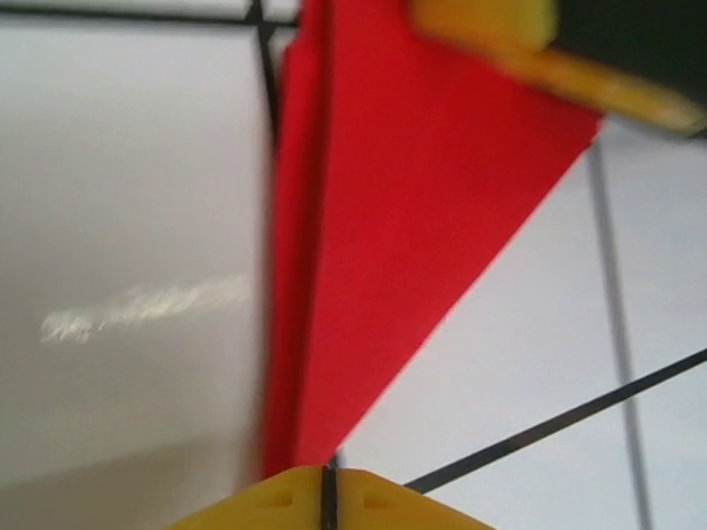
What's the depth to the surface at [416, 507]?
77 mm
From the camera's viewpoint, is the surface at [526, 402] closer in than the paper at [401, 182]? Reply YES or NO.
NO
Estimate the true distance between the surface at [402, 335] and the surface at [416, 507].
57 mm
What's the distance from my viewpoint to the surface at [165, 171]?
106 mm
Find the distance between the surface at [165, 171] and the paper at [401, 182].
52 mm
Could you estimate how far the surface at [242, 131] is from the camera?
115 mm
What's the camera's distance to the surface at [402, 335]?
132 mm
